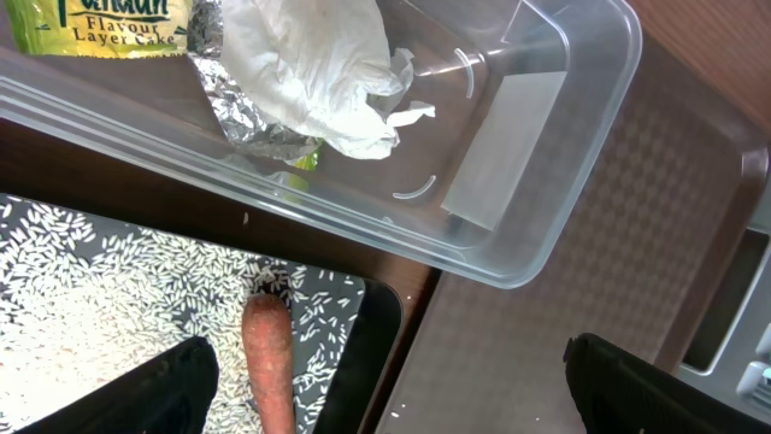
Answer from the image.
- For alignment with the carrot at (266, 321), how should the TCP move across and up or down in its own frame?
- left: 65 mm / down: 71 mm
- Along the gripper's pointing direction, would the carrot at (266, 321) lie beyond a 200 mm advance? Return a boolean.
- false
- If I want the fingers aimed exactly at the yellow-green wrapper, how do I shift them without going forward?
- left: 121 mm / up: 72 mm
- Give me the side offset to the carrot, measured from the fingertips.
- left: 65 mm
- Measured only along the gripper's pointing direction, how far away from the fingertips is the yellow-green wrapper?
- 119 mm
